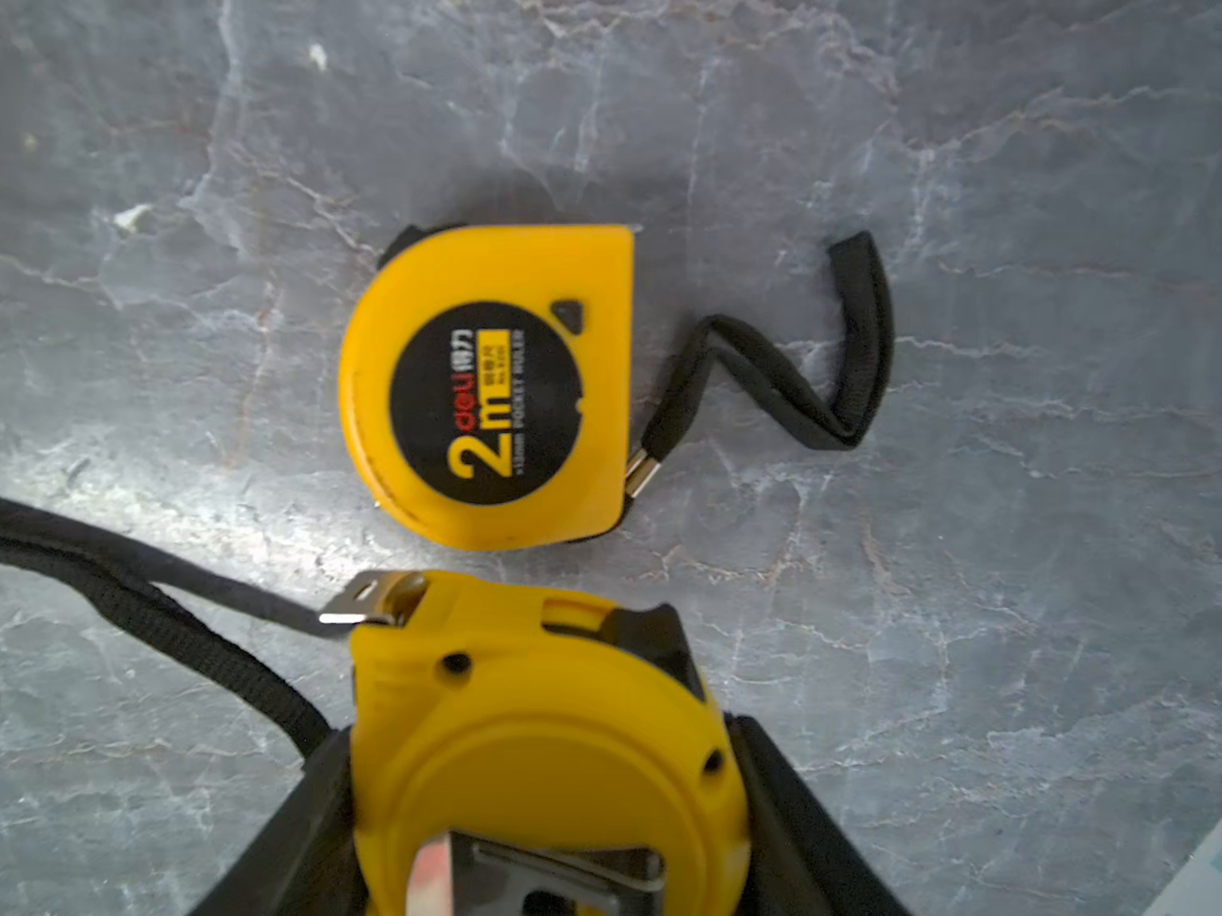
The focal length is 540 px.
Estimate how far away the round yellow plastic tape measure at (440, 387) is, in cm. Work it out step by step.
Real size ≈ 5.3 cm
Edge pixels: (339, 387), (628, 387)
Apparent size = 628 − 339 = 289 px
Distance from the camera = focal length × real size ÷ apparent size = 540 × 5.3 ÷ 289 = 9.9 cm
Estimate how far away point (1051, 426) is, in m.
0.142
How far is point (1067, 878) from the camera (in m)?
0.198
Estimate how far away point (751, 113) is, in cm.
11.3
